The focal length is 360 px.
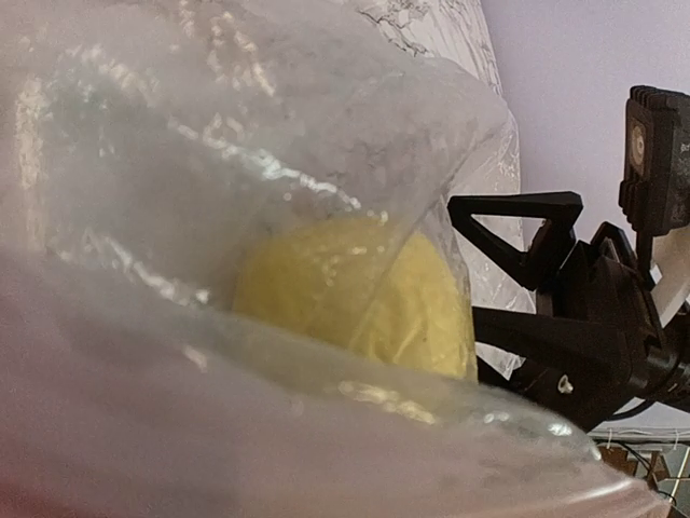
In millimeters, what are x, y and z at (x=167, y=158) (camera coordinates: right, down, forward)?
(-56, -33, 97)

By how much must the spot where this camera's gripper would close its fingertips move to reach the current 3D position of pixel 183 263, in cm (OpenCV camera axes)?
(-5.2, -5.4, 0.9)

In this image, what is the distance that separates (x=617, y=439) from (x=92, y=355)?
869 mm

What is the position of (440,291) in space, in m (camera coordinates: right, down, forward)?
(0.029, 0.008, 0.116)

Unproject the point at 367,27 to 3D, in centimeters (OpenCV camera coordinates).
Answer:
(1.0, -15.1, 19.6)

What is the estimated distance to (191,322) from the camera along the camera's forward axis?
0.101 m

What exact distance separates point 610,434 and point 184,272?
84.3 cm

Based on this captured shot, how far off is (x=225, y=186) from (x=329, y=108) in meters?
0.075

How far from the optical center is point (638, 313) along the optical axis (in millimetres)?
112

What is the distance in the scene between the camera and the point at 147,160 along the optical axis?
0.092 m

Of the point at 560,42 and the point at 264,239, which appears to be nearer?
the point at 264,239

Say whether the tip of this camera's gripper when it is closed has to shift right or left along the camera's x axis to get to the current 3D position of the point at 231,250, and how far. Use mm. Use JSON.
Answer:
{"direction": "left", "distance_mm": 41}

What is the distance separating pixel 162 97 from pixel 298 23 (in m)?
0.087

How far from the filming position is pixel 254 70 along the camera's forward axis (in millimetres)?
125

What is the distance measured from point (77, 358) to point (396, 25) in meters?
0.280

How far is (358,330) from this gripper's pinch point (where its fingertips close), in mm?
36

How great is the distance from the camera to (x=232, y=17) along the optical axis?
11.4cm

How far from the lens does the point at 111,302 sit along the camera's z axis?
8.1 cm

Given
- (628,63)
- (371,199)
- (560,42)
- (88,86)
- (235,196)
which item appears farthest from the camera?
(560,42)

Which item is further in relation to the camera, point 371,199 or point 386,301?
point 371,199

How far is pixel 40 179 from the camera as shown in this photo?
0.066 metres

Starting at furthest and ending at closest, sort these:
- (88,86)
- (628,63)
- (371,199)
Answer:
(628,63)
(371,199)
(88,86)

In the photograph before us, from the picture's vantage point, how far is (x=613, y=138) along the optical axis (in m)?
0.524

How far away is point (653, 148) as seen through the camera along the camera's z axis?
0.324ft

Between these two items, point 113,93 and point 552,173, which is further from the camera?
point 552,173

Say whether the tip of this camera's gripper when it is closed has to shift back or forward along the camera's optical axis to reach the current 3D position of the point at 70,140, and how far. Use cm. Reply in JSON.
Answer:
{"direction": "back", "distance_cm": 2.1}
